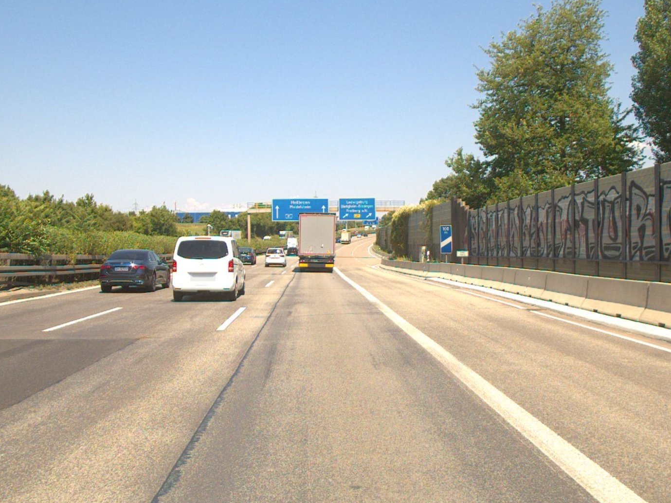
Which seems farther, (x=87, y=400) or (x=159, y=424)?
(x=87, y=400)

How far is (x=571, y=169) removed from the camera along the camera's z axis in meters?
49.2

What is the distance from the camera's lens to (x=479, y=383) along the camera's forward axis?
9241 millimetres

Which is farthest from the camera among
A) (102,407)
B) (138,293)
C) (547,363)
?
(138,293)

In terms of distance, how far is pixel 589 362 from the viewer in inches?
437

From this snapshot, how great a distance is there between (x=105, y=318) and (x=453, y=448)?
509 inches

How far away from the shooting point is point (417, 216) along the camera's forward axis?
6365cm

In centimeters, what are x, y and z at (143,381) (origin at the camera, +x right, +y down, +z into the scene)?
(-227, 147, 931)

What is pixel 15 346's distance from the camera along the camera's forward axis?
1268 centimetres

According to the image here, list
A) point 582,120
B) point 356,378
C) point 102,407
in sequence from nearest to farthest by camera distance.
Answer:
1. point 102,407
2. point 356,378
3. point 582,120

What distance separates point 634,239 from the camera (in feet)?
65.8

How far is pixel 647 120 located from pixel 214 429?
39871 mm

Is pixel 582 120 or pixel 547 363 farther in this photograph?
pixel 582 120

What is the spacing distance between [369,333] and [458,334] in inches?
65.1

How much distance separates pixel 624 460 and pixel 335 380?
13.3 ft

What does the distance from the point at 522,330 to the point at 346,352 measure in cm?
509

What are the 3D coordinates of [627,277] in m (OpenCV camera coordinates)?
(7.58, 0.65, 20.42)

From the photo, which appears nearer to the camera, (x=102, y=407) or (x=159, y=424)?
(x=159, y=424)

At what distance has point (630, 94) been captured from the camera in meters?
42.2

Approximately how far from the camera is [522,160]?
138 ft

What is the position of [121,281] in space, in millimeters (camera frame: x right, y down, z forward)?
(-7042, 949, 25796)

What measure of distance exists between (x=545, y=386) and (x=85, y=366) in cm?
594

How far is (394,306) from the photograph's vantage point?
21.7 meters
